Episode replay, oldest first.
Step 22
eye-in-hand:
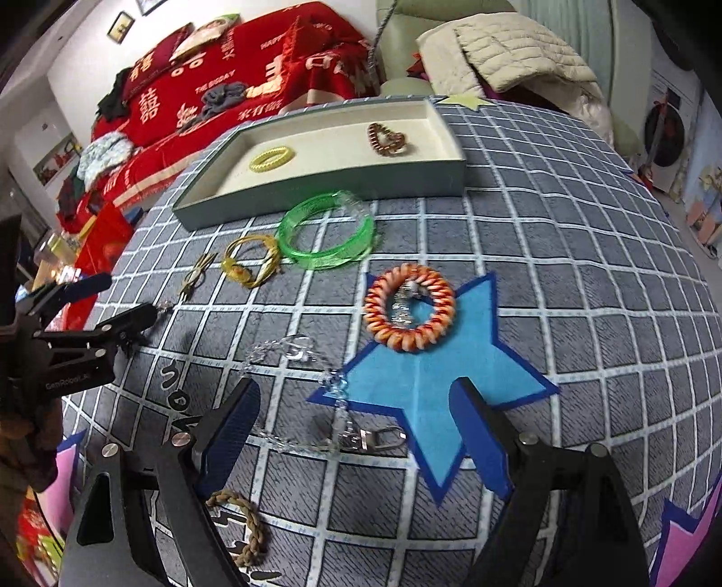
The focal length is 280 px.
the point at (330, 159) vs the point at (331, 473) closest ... the point at (331, 473)
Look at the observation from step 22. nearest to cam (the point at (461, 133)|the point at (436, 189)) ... the point at (436, 189)
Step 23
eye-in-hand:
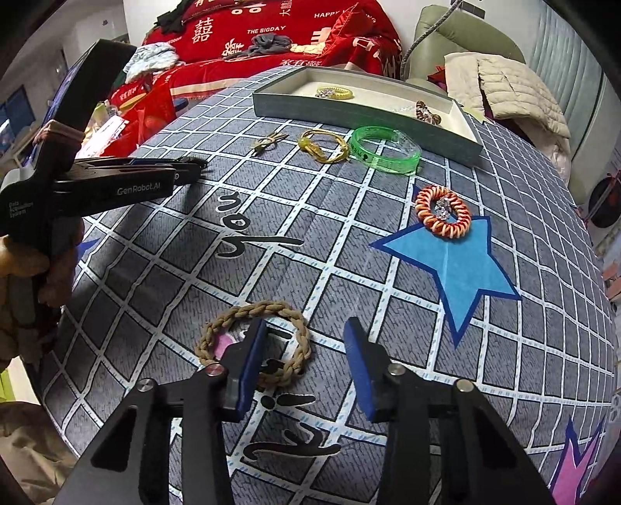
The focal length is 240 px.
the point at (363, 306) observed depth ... 14 centimetres
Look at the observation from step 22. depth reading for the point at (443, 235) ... 19 centimetres
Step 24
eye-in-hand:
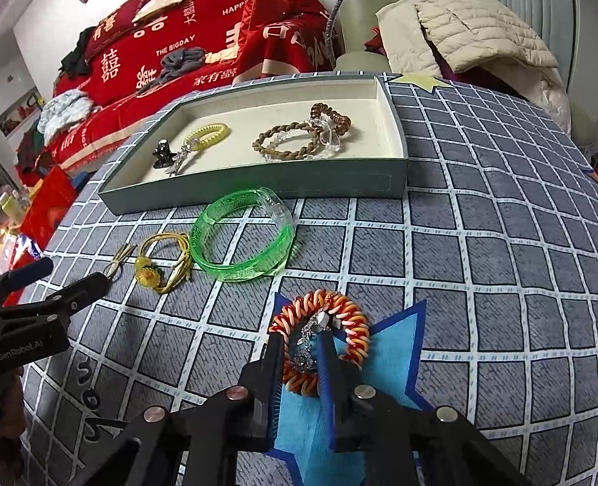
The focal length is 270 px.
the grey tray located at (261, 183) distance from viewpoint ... 20 centimetres
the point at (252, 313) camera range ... 15 centimetres
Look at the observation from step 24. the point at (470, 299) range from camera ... 13 centimetres
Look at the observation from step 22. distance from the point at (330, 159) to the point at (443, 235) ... 17 centimetres
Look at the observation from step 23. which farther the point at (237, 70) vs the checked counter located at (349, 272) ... the point at (237, 70)
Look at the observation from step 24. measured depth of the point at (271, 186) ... 20 centimetres
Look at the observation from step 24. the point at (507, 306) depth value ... 13 centimetres
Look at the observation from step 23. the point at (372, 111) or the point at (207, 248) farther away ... the point at (372, 111)
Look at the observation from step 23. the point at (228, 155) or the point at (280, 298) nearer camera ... the point at (280, 298)
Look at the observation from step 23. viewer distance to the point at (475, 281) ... 14 centimetres
